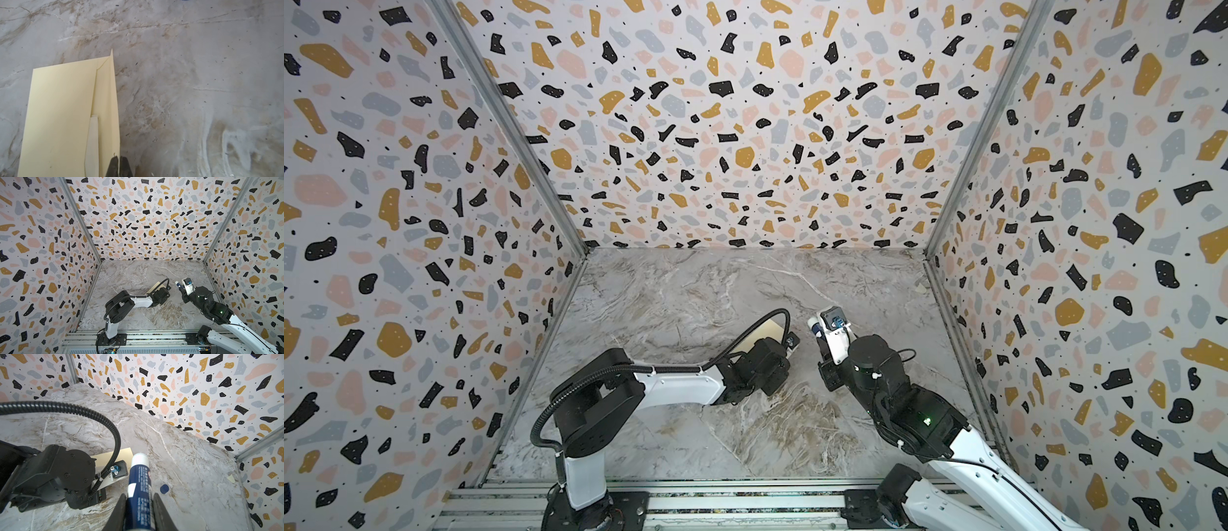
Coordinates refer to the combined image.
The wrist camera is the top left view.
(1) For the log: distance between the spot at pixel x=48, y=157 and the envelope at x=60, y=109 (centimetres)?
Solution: Estimated: 5.0 centimetres.
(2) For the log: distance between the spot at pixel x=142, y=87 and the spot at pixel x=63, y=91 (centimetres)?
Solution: Estimated: 9.7 centimetres.
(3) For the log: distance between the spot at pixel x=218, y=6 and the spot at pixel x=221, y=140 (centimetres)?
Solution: Estimated: 13.1 centimetres.
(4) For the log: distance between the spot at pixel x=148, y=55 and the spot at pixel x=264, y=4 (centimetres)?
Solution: Estimated: 12.3 centimetres.
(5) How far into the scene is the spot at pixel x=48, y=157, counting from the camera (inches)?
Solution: 5.1 inches.
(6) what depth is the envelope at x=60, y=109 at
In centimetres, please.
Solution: I'd say 14.3 centimetres.
